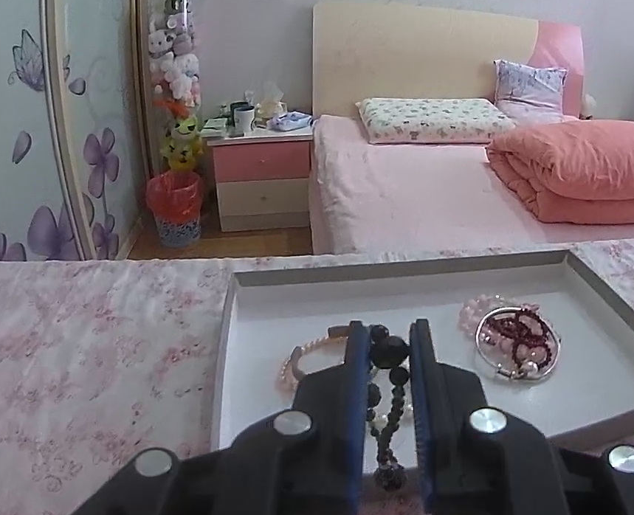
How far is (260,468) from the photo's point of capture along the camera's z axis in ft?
0.231

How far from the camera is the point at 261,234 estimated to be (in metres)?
2.110

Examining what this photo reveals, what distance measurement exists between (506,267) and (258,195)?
5.665 feet

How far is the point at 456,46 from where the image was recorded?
200.0 cm

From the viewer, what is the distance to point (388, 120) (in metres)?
1.791

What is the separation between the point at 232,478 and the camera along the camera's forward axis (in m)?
0.068

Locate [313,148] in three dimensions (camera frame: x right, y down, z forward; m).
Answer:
(-0.022, -0.473, 1.944)

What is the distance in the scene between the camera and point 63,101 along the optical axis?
1.292 meters

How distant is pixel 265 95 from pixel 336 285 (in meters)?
1.927

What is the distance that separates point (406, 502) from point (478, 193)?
1280mm

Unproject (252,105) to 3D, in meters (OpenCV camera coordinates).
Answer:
(-0.330, -0.728, 2.101)

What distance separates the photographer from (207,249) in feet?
6.565

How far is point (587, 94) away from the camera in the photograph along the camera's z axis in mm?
2190

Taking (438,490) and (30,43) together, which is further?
(30,43)

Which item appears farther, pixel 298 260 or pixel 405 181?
pixel 405 181

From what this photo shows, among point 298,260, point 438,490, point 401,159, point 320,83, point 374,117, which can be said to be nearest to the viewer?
point 438,490

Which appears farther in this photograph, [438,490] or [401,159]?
[401,159]

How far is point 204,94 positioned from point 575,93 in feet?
6.481

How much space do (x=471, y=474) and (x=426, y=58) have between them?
2.257 meters

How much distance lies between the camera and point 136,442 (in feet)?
0.889

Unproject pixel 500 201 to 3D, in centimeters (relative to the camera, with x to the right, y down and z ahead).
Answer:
(56.9, -17.3, 132.2)

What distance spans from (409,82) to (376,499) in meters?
2.136

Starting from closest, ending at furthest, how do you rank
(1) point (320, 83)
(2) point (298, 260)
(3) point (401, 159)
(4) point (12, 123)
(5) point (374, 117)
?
(2) point (298, 260) → (4) point (12, 123) → (3) point (401, 159) → (5) point (374, 117) → (1) point (320, 83)
